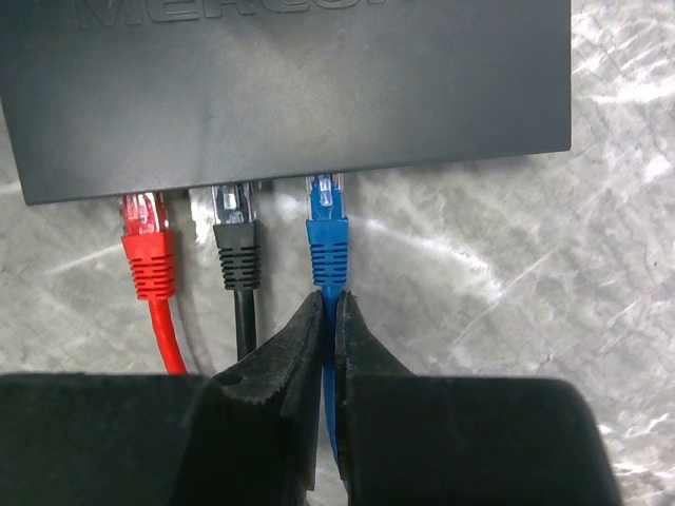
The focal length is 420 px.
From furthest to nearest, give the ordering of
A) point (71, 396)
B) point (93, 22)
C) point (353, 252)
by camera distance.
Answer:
1. point (353, 252)
2. point (93, 22)
3. point (71, 396)

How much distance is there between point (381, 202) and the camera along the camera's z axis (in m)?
0.15

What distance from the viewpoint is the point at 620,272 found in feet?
0.52

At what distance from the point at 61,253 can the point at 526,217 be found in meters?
0.17

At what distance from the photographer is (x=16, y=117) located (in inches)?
4.47

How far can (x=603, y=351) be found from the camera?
163mm

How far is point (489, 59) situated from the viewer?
0.385 feet

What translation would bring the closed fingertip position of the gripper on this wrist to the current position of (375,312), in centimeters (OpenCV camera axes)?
(1.7, 0.4, 0.5)

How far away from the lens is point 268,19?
0.11 meters

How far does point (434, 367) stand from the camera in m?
0.16

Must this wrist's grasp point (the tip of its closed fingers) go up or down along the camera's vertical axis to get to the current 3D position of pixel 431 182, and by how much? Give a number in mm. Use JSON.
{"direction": "up", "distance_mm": 42}

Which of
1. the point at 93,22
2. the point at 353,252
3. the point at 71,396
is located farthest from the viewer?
the point at 353,252

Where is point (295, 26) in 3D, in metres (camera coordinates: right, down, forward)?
(-0.014, -0.062, 0.113)

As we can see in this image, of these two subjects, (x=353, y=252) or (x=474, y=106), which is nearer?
(x=474, y=106)

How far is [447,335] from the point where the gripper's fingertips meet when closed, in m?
0.05

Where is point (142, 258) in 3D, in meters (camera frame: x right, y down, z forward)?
(-0.065, 0.003, 0.133)

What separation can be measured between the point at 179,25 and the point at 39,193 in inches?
2.46

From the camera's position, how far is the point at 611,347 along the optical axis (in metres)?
0.16

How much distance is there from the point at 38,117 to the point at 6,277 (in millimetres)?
64

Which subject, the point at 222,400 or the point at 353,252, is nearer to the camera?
the point at 222,400

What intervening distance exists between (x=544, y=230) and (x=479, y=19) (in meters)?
0.08

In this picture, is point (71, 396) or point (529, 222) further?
point (529, 222)

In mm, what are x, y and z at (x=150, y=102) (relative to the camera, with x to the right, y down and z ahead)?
(-55, -42, 115)

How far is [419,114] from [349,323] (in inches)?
2.47

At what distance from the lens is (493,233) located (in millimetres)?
151

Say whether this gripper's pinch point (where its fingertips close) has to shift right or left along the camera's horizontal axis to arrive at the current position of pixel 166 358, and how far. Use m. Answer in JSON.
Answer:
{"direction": "left", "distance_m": 0.056}

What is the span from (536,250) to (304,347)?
0.334 ft
